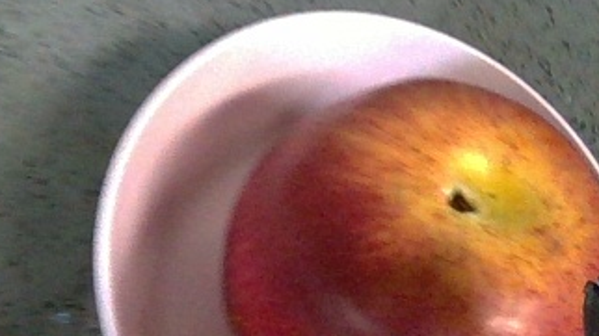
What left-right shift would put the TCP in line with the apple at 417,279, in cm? right: 2.6 cm
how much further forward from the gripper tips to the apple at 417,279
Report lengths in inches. approximately 0.7 in
